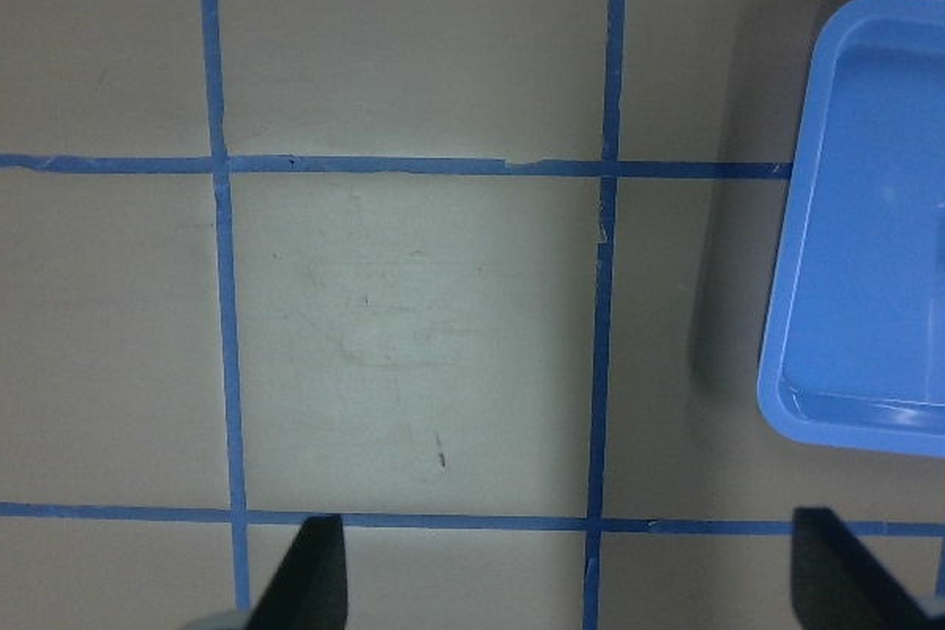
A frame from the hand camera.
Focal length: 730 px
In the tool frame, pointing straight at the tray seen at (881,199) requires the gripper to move up.
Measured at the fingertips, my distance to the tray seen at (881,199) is 37.4 cm.
